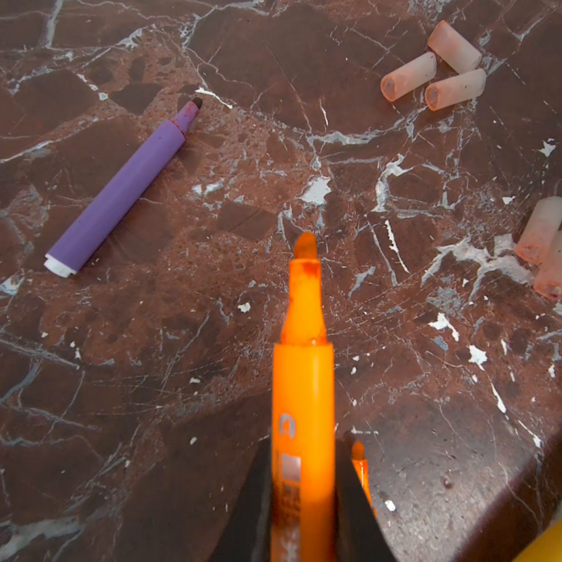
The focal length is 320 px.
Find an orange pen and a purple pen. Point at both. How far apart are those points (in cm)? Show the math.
Orange pen: pixel (303, 369), depth ≈ 6.8 cm
Purple pen: pixel (119, 189), depth ≈ 17.1 cm
Gap in the image plane ≈ 11.8 cm
Depth gap = 17.1 - 6.8 = 10.3 cm
Straight-line distance = √(gap in the image plane² + depth gap²) = √(11.8² + 10.3²) = 15.7 cm
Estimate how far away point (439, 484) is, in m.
0.152
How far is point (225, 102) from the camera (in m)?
0.204
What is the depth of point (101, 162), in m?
0.189
